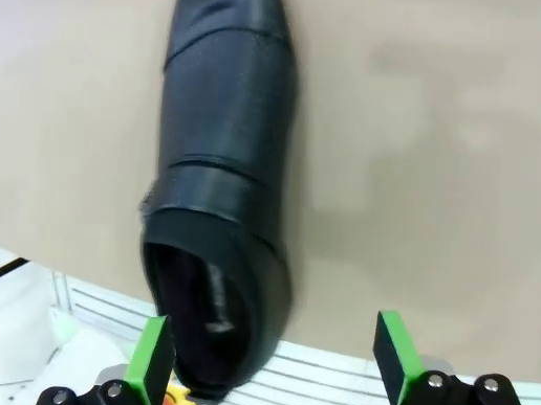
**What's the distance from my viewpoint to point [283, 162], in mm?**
Around 207 mm.

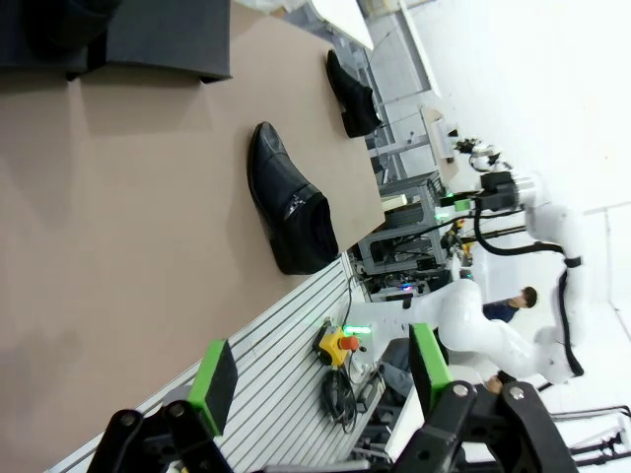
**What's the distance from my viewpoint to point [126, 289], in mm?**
Around 363 mm.

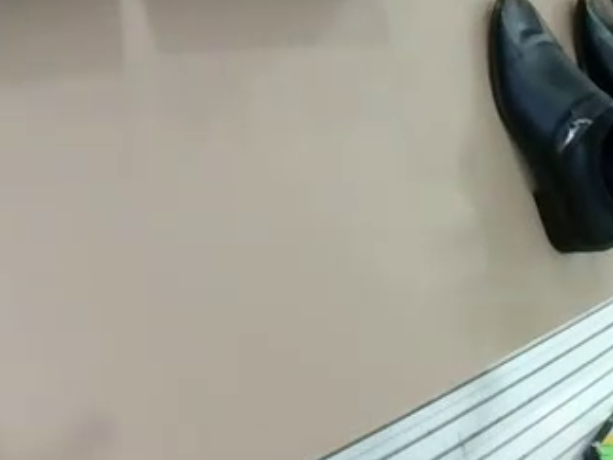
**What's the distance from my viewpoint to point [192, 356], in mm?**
Around 444 mm.

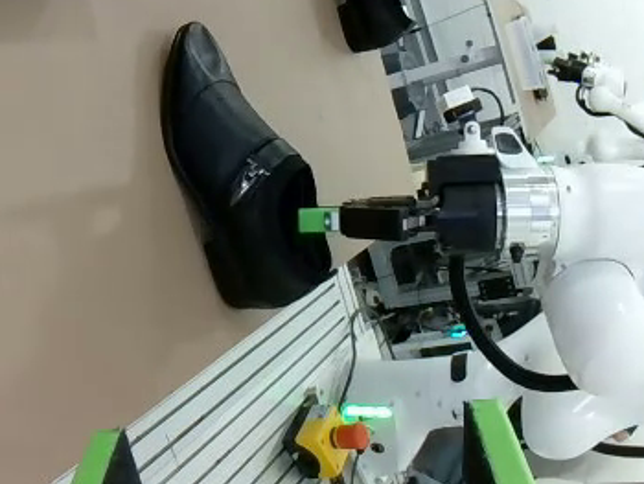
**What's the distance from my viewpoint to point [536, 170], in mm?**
Around 583 mm.

